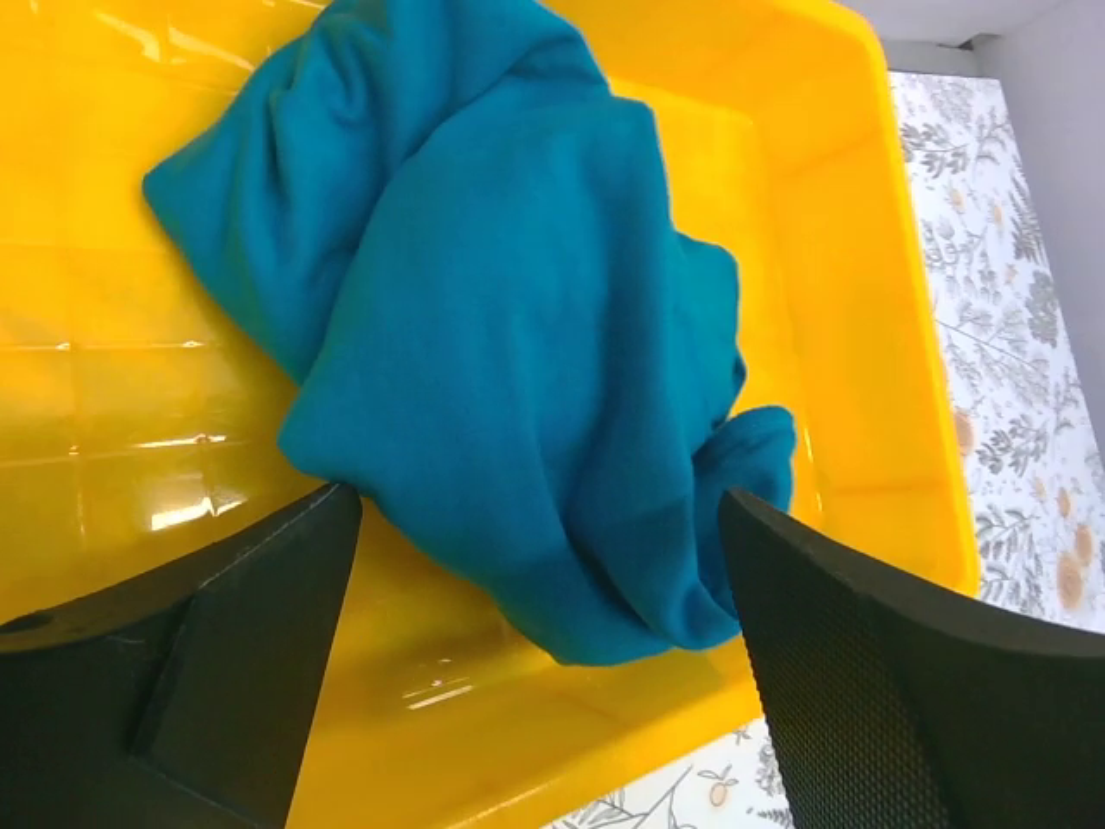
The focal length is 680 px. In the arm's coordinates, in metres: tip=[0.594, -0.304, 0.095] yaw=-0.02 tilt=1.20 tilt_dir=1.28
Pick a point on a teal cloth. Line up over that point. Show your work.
Teal cloth: pixel (420, 208)
Going straight down, the gripper lands at: (532, 502)
Offset right in the picture: about -0.031 m
Offset up in the picture: about 0.060 m
Picture right, in the arm's axes = (cos(yaw), sin(yaw)) = (cos(-0.02), sin(-0.02)) = (1.000, -0.020)
Picture up, in the arm's axes = (-sin(yaw), cos(yaw)) = (0.020, 1.000)
Move = offset right * picture right + offset up * picture up = -0.031 * (1.000, -0.020) + 0.060 * (0.020, 1.000) = (-0.030, 0.061) m
New position = tip + move = (0.594, -0.304) + (-0.030, 0.061) = (0.564, -0.243) m
Distance to move = sqrt((-0.030)^2 + 0.061^2) = 0.068 m
Lined up before moving (within 0.02 m)? 0.068 >= 0.02, so no
